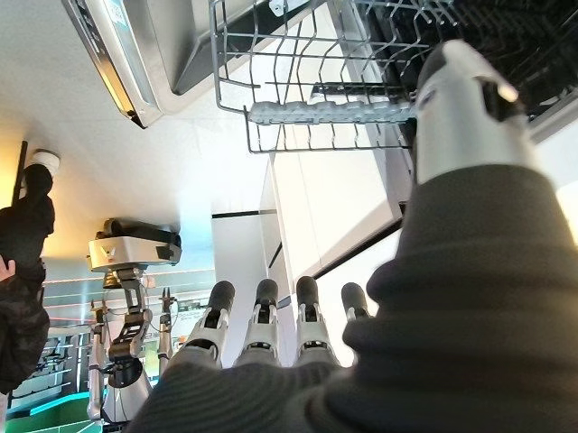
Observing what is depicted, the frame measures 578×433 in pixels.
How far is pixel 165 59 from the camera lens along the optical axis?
11.30 inches

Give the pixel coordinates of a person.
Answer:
(23, 289)

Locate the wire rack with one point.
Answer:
(298, 81)

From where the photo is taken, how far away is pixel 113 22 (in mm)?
239

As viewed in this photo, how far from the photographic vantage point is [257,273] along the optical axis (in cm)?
194.6

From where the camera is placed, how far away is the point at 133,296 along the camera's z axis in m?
1.837

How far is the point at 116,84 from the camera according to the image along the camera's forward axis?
0.979 feet
